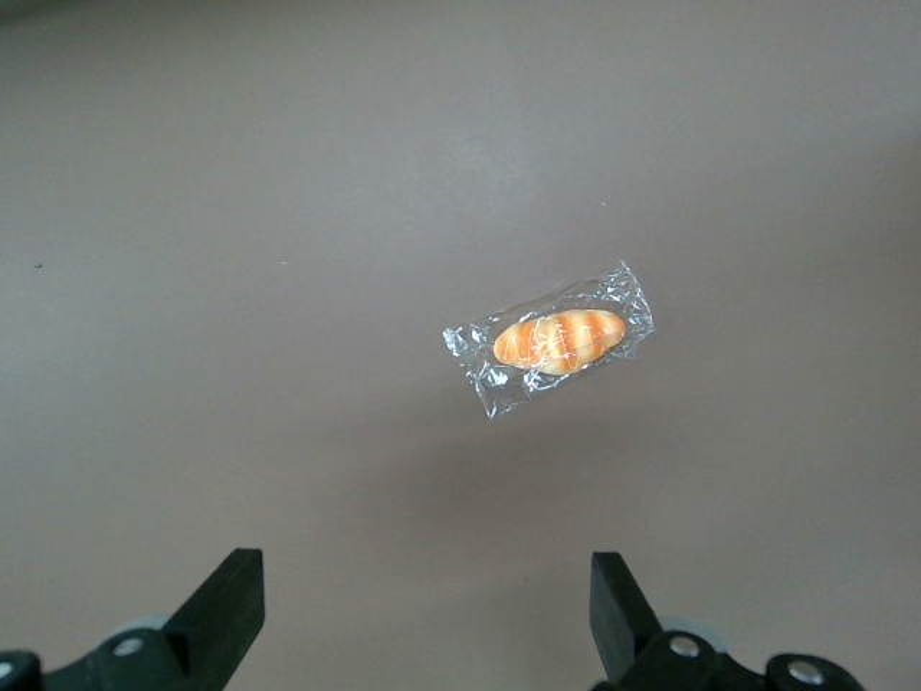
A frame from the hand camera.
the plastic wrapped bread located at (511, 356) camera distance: 581mm.
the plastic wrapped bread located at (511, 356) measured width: 88mm.
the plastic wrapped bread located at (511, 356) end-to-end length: 200mm.
